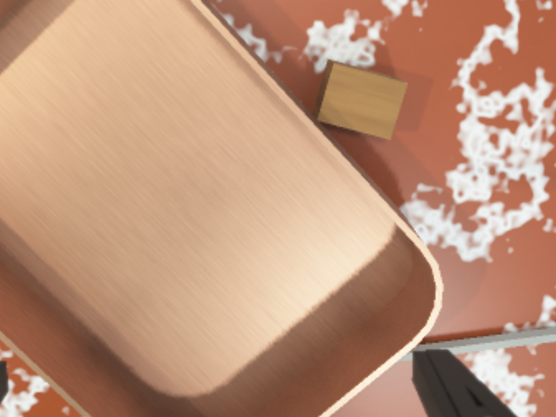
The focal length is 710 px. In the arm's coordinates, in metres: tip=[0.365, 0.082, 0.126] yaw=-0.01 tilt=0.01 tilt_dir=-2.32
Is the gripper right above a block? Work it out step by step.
Block: pixel (358, 99)
Spot straight below the gripper: (239, 145)
Offset right in the picture ≈ 0.056 m
Offset up in the picture ≈ 0.025 m
Picture right, in the arm's axes = (cos(yaw), sin(yaw)) = (cos(-0.01), sin(-0.01)) = (1.000, -0.010)
Picture up, in the arm's axes = (-sin(yaw), cos(yaw)) = (0.010, 1.000)
Move = offset right × picture right + offset up × picture up = 0.056 × (1.000, -0.010) + 0.025 × (0.010, 1.000) = (0.056, 0.024) m
Goal = tip + move = (0.365, 0.082) + (0.056, 0.024) = (0.421, 0.106) m
Length of the move = √(0.056² + 0.024²) = 0.061 m
Lined up (within 0.02 m)? 0.061 ≥ 0.02, so no
